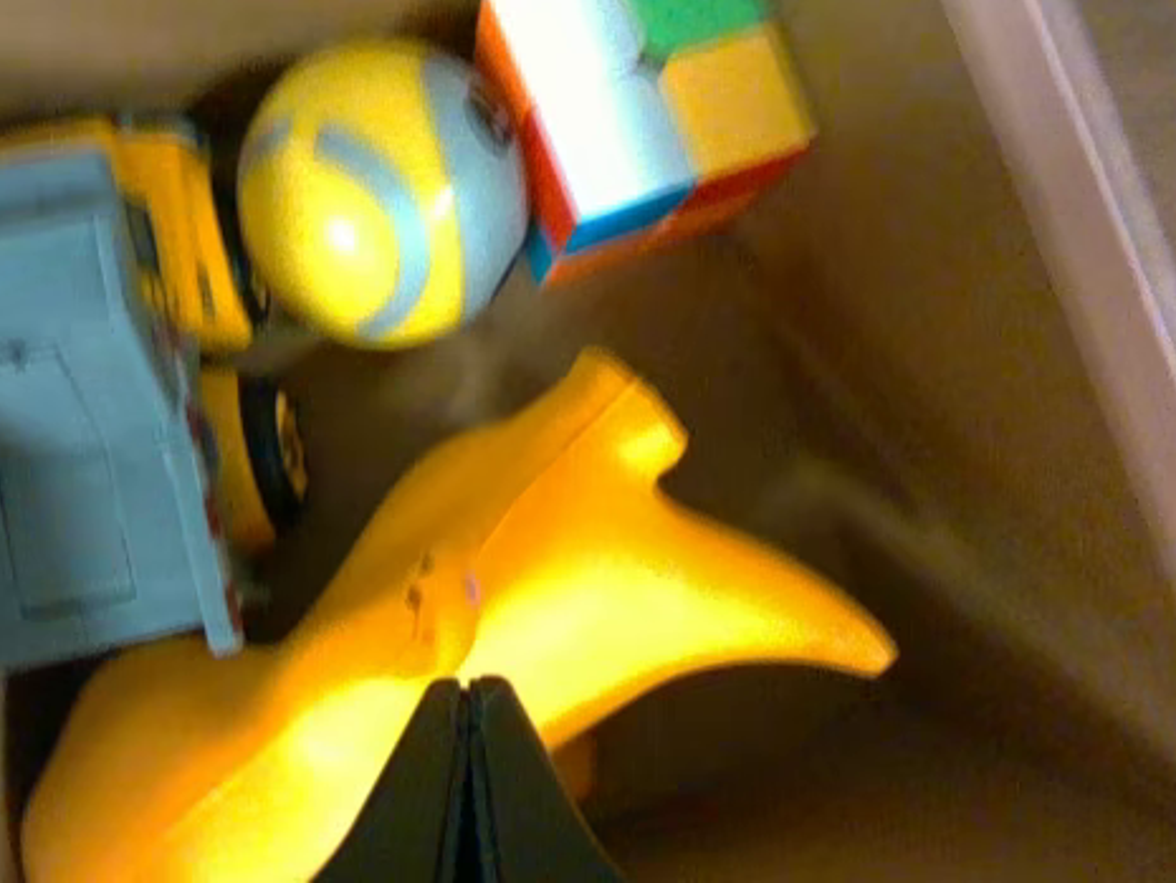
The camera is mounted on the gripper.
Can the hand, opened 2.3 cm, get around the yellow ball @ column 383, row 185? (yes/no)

No

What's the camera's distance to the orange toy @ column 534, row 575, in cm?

Roughly 12.9 cm from the viewpoint.

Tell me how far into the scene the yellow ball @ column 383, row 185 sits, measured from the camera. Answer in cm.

Depth: 14.3 cm.

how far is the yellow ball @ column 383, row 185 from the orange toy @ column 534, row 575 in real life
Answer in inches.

I get 2.8 in.

